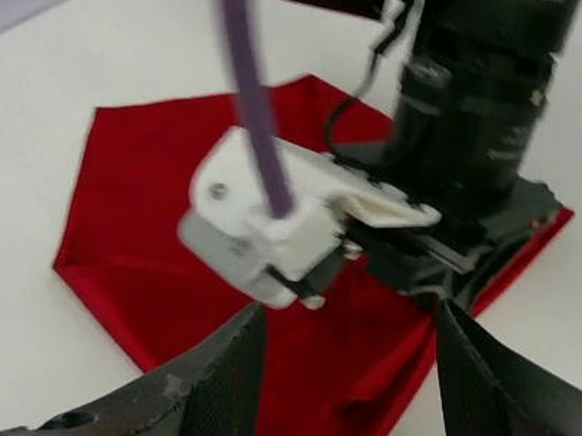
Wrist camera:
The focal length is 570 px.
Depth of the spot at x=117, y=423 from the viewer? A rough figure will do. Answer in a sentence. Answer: I'd say 78 millimetres.
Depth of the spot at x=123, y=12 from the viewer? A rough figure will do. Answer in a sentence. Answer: I'd say 527 millimetres.
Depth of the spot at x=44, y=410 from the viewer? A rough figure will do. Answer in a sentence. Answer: I'd say 329 millimetres.
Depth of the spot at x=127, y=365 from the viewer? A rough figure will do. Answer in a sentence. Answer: I'd say 336 millimetres.
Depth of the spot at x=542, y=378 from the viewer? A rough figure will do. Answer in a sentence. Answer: I'd say 91 millimetres.
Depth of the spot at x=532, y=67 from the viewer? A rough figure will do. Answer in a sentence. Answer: I'd say 198 millimetres.
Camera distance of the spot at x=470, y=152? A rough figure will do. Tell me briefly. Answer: Approximately 210 millimetres.
